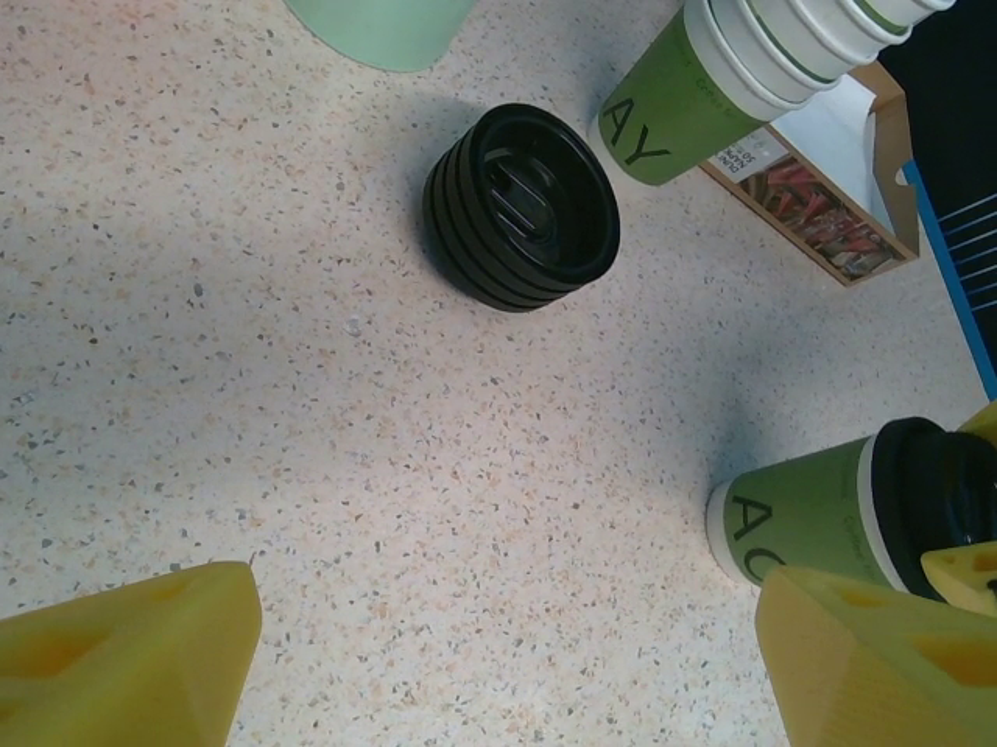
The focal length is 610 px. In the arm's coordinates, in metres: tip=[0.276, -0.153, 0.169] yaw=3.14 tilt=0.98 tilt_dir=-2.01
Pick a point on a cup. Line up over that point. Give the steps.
Cup: pixel (809, 512)
Where the gripper would land: (274, 602)
Offset right in the image: about 0.221 m
Offset up in the image: about 0.042 m
Image right, in the arm's axes = (cos(yaw), sin(yaw)) = (cos(3.14), sin(3.14)) = (-1.000, 0.002)
Image up, in the arm's axes = (-sin(yaw), cos(yaw)) = (-0.002, -1.000)
Move = offset right * image right + offset up * image up = 0.221 * (-1.000, 0.002) + 0.042 * (-0.002, -1.000) = (-0.221, -0.042) m
Target = tip + move = (0.276, -0.153) + (-0.221, -0.042) = (0.055, -0.195) m
Length of the move = sqrt((-0.221)^2 + (-0.042)^2) = 0.225 m
Lined up already (within 0.02 m)? 0.225 >= 0.02, so no
